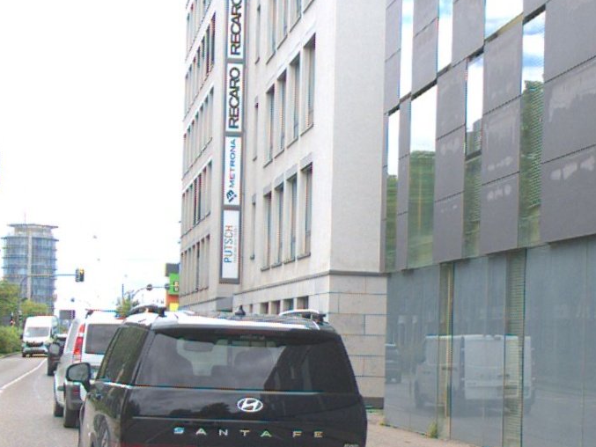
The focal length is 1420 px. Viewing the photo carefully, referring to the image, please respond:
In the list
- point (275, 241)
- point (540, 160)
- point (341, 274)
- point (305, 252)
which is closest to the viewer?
point (540, 160)

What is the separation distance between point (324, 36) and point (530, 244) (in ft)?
61.9

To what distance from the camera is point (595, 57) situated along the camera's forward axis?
18.1 m

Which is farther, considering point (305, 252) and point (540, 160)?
point (305, 252)

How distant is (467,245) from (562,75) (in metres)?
5.19

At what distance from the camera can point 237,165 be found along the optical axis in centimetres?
5510

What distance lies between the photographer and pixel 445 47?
2602cm

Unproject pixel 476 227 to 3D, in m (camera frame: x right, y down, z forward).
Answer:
(2.98, 0.07, 23.69)

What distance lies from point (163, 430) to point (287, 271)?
3481 cm

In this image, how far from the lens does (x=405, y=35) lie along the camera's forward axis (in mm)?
28989

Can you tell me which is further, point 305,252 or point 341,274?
point 305,252

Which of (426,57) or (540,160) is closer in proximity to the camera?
(540,160)

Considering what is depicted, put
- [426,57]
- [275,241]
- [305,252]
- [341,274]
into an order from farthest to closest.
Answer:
[275,241]
[305,252]
[341,274]
[426,57]

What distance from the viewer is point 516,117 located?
21.3 meters

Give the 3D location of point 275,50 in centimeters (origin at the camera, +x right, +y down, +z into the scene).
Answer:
(-78, -570, 4989)

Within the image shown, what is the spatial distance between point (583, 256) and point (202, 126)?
58.8 metres

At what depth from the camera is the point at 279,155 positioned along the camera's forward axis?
47.0 meters

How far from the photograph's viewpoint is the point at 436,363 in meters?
25.9

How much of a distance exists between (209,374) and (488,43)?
15.0 m

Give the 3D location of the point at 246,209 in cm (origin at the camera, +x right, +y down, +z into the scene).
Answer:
(-201, -49, 5526)

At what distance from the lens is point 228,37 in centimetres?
5538

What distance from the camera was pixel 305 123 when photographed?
4164 centimetres

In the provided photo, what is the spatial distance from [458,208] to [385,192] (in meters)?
5.80
